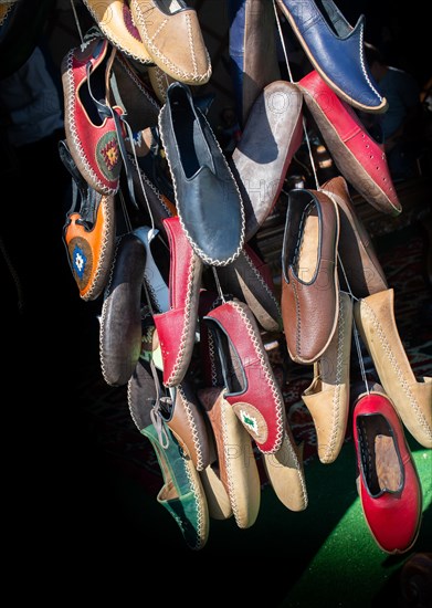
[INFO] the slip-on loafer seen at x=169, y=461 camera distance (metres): 1.76
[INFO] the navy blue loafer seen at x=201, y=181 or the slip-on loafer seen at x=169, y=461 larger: slip-on loafer
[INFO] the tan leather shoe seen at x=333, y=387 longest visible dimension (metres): 0.24
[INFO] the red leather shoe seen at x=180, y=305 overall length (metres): 0.22
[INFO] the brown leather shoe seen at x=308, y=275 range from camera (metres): 1.63
